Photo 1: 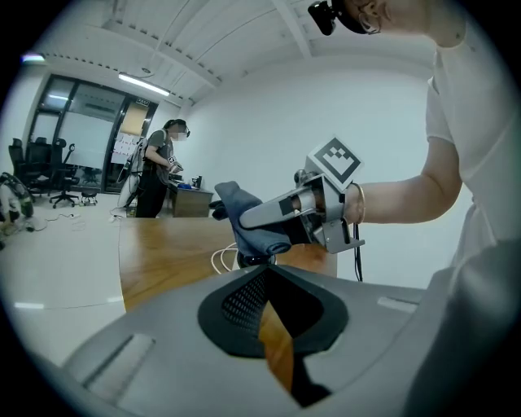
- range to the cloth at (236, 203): 0.176 metres
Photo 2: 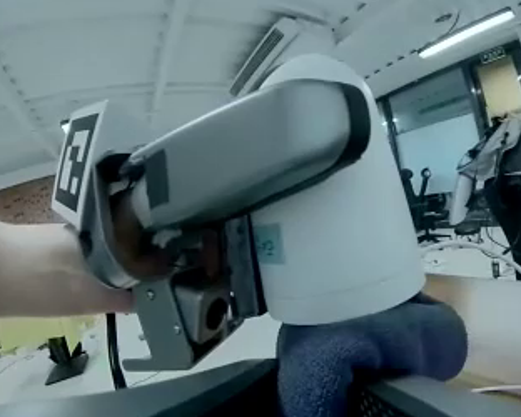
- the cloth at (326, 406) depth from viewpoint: 0.067 metres
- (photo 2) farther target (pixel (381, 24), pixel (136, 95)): pixel (136, 95)
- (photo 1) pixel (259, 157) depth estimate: 1.229 metres
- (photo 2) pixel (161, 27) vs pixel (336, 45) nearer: pixel (161, 27)
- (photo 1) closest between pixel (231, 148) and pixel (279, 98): pixel (279, 98)
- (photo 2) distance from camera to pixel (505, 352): 0.178 metres
